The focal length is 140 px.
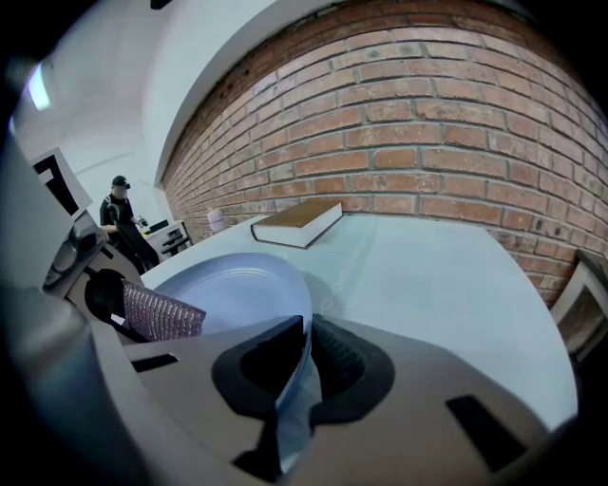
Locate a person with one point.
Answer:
(119, 214)

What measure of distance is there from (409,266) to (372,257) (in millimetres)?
56

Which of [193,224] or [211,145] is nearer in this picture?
[211,145]

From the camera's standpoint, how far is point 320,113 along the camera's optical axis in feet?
1.05

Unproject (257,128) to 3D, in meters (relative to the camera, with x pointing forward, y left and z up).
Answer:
(0.434, 0.188, 0.427)

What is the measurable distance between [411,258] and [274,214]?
326 mm

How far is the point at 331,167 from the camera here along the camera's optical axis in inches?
15.07

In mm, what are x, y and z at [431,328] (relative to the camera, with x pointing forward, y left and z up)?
(94, -112, -78)

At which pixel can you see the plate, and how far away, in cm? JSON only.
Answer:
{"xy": [228, 285], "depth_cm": 18.3}

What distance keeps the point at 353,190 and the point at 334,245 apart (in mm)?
206

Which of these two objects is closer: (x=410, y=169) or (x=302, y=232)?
(x=302, y=232)

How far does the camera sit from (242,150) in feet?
1.70

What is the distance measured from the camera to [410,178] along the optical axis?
29.0cm

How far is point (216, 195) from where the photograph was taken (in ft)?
2.52

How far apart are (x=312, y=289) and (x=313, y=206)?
266 mm

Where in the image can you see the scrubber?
(161, 311)

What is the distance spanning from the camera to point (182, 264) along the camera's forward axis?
293 millimetres

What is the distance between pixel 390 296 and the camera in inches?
5.52

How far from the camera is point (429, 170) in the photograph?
257 mm

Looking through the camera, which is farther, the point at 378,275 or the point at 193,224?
the point at 193,224
